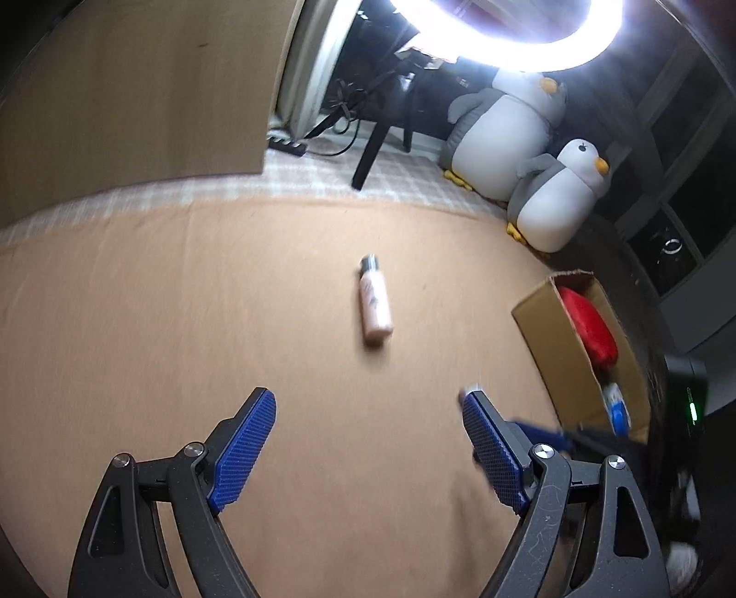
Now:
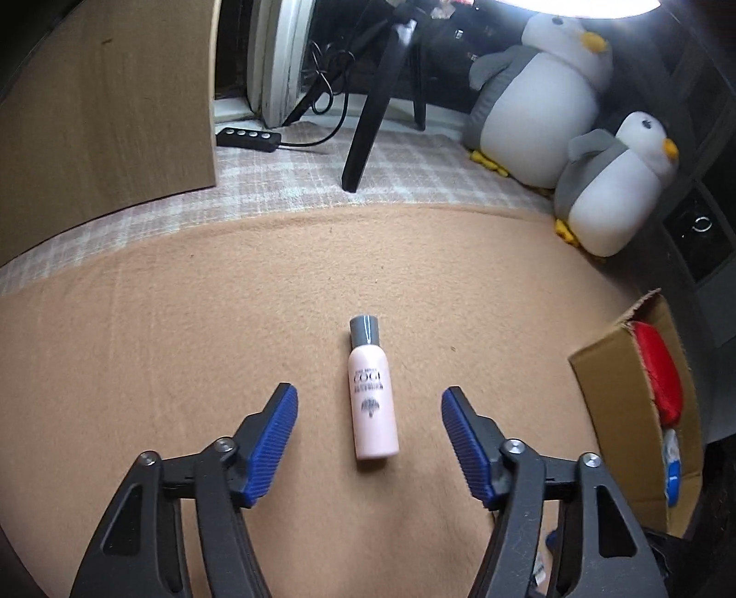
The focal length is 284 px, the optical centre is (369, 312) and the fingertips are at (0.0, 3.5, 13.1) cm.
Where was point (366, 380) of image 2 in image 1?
[372, 289]
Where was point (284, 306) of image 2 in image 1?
[316, 251]
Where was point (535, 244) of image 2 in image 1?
[488, 237]
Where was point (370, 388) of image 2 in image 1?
[374, 293]
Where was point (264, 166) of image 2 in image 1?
[295, 166]
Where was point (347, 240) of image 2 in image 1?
[356, 218]
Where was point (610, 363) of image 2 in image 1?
[539, 307]
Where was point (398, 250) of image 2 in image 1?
[389, 228]
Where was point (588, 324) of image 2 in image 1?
[525, 289]
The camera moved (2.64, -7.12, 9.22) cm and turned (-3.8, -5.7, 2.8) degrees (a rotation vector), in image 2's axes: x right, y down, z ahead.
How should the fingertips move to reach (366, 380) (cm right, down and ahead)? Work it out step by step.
Same point in image 1: (372, 289)
Lens distortion: small
With the camera's turn undone = (372, 289) rotated by (3.8, 5.7, -2.8) degrees = (399, 269)
Disparity in y = 269 - 380 = -111 px
Pixels from centre = 269 - 312 = -43 px
Depth = (focal length * move down - pixels from centre * move ahead) / disparity = (284 * (-7.12) - (-43) * 9.22) / (-111) = (-2022.08 - (-396.46)) / (-111) = -1625.62 / (-111) = 14.6 cm
Right of the camera = (x - centre x) * depth / focal length = (366 - 369) * 14.6 / 284 = -0.2 cm
Down from the camera = (y - centre y) * depth / focal length = (380 - 312) * 14.6 / 284 = 3.5 cm
From the fingertips = (right, down, depth) - fingertips = (-0.2, 3.5, 14.6) - (0.0, 3.5, 13.1) = (-0.2, 0.0, 1.5) cm
Would closing now pinch that exact spot? maybe
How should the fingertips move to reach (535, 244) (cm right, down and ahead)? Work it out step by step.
Same point in image 1: (488, 237)
Lens distortion: noticeable, but triangulation still works here
With the camera's turn undone = (488, 237) rotated by (3.8, 5.7, -2.8) degrees = (521, 205)
Disparity in y = 205 - 244 = -39 px
Pixels from centre = 205 - 312 = -107 px
Depth = (focal length * move down - pixels from centre * move ahead) / disparity = (284 * (-7.12) - (-107) * 9.22) / (-39) = (-2022.08 - (-986.54)) / (-39) = -1035.54 / (-39) = 26.6 cm
Right of the camera ≈ 18.1 cm
Down from the camera ≈ -7.5 cm
From the fingertips = (right, down, depth) - fingertips = (18.1, -7.5, 26.6) - (0.0, 3.5, 13.1) = (18.1, -11.0, 13.5) cm
Would closing now pinch that exact spot? no
